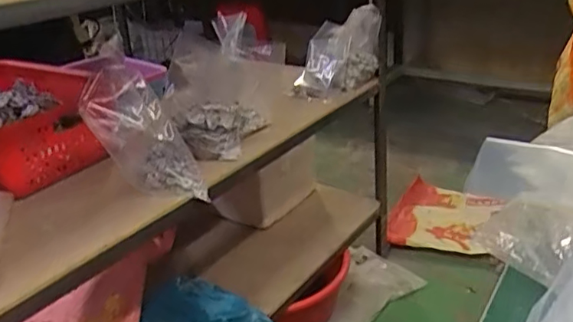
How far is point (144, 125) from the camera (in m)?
0.916
